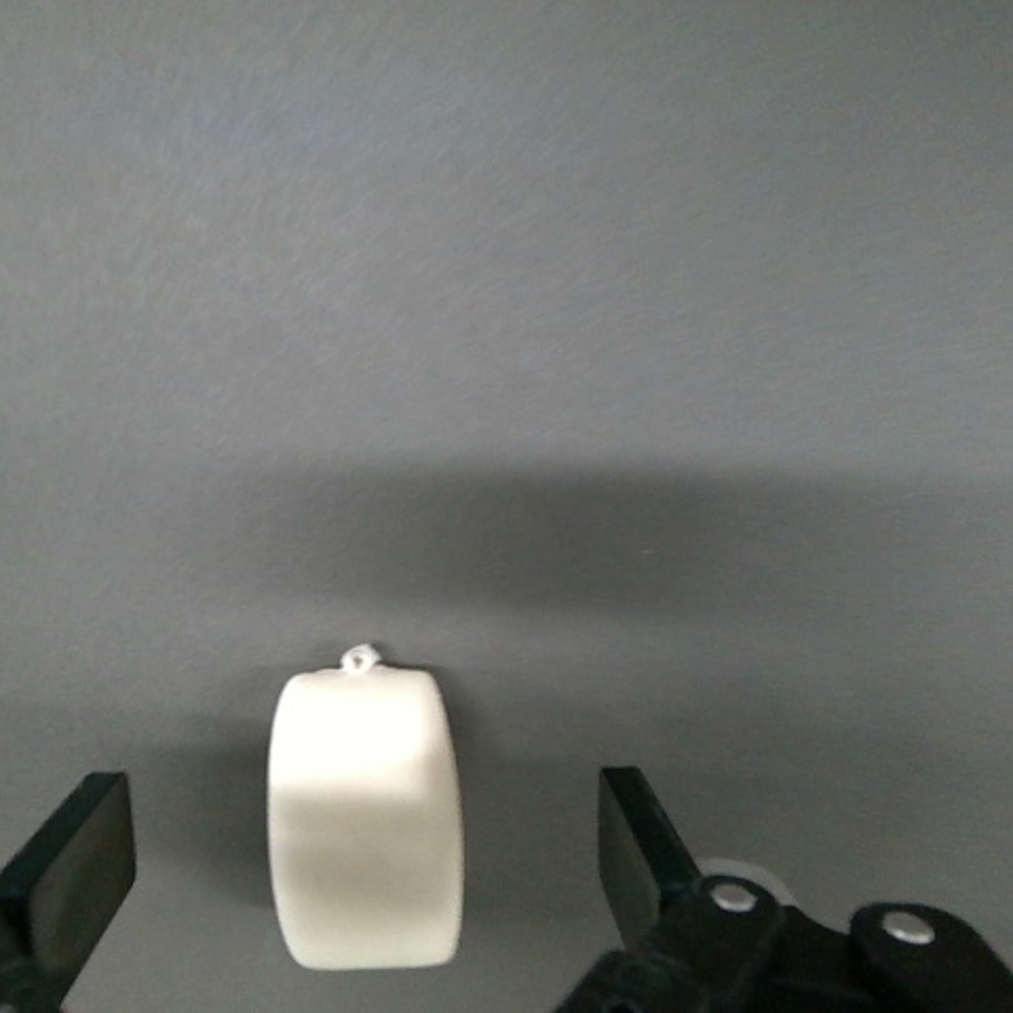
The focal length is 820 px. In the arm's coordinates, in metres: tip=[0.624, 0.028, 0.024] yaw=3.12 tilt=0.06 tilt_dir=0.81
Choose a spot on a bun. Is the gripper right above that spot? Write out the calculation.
Bun: pixel (364, 817)
Spot straight below the gripper: (368, 824)
Offset right in the image ≈ 0.001 m
Offset up in the image ≈ 0.006 m
Image right, in the arm's axes = (cos(yaw), sin(yaw)) = (cos(3.12), sin(3.12)) = (-1.000, 0.022)
Image up, in the arm's axes = (-sin(yaw), cos(yaw)) = (-0.022, -1.000)
Move = offset right × image right + offset up × image up = 0.001 × (-1.000, 0.022) + 0.006 × (-0.022, -1.000) = (-0.001, -0.006) m
Target = tip + move = (0.624, 0.028) + (-0.001, -0.006) = (0.623, 0.022) m
Distance to move = √((-0.001)² + (-0.006)²) = 0.006 m
Lined up (within 0.02 m)? 0.006 < 0.02, so yes
